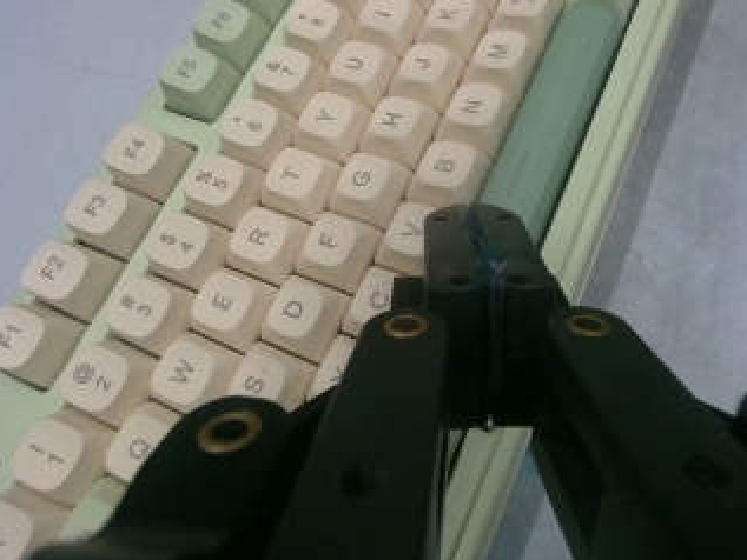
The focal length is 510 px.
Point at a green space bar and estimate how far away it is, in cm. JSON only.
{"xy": [526, 182], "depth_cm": 12.2}
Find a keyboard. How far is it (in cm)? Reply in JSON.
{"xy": [338, 116], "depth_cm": 13.9}
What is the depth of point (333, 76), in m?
0.143
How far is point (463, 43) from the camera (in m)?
0.143
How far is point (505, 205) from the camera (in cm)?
12.0
